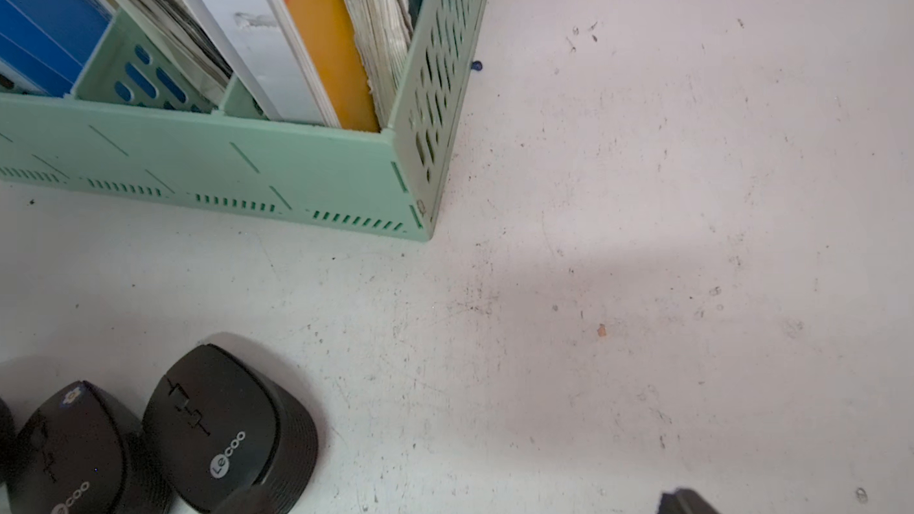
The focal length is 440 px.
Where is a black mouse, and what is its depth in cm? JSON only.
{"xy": [228, 428], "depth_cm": 20.5}
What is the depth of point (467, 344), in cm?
23.6
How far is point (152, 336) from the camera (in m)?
0.257
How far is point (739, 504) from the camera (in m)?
0.197
